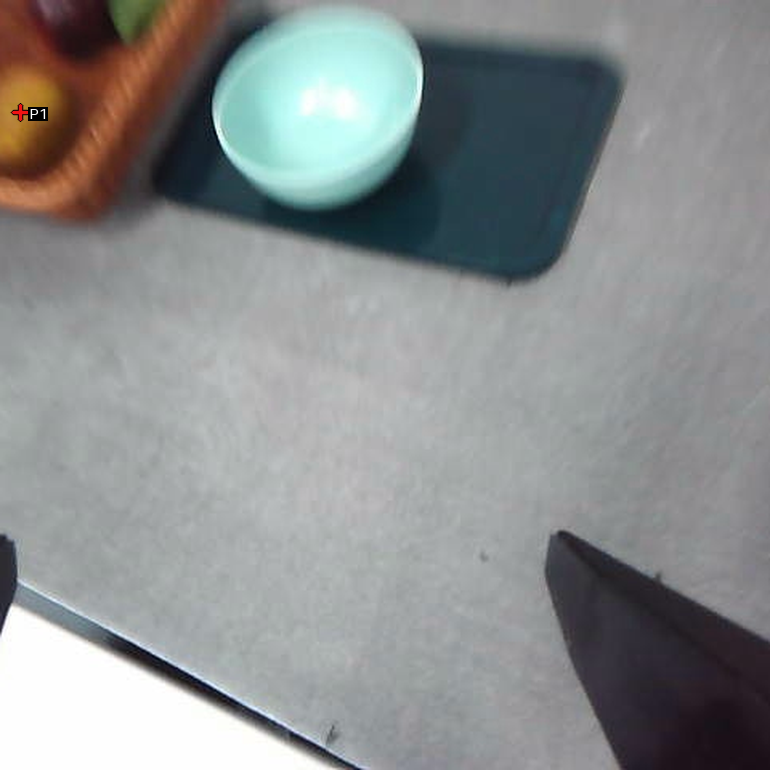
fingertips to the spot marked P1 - Left: 16.6 centimeters, up: 6.5 centimeters and forward: 39.1 centimeters.
